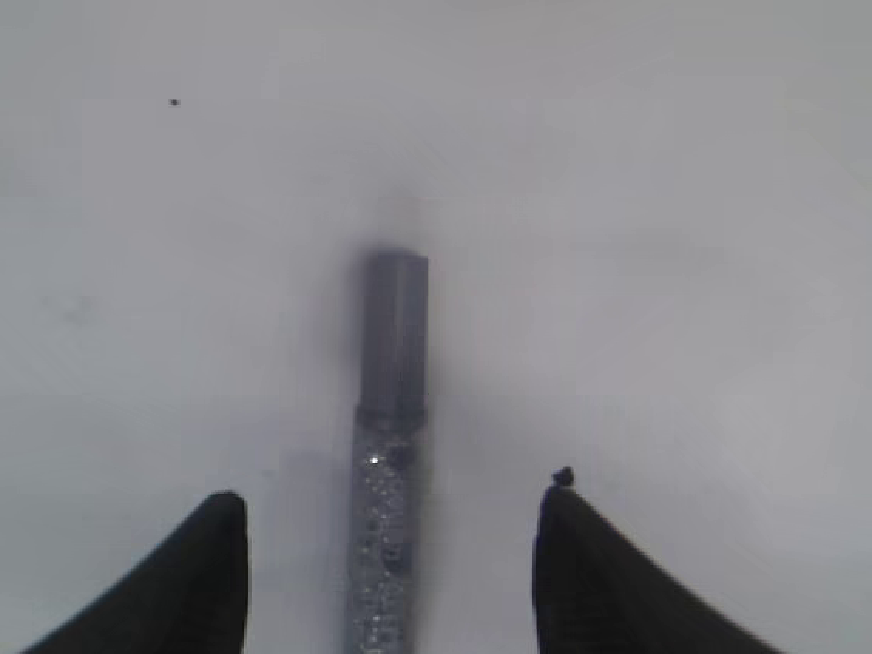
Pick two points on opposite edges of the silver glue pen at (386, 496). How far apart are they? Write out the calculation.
Physical size ≈ 1.3 cm
Edges: (351, 494), (420, 498)
Size in the image = √((420 − 351)² + (498 − 494)²) = 69 px
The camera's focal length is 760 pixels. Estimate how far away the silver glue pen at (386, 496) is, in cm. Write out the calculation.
Depth = focal length × physical size / size in the image = 760 × 1.3 / 69 = 14.3 cm
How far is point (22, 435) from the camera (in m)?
0.145
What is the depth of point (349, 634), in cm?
15.0
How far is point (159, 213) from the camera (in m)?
0.139
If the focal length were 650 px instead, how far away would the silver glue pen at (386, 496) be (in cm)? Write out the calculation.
Depth = focal length × physical size / size in the image = 650 × 1.3 / 69 = 12.2 cm
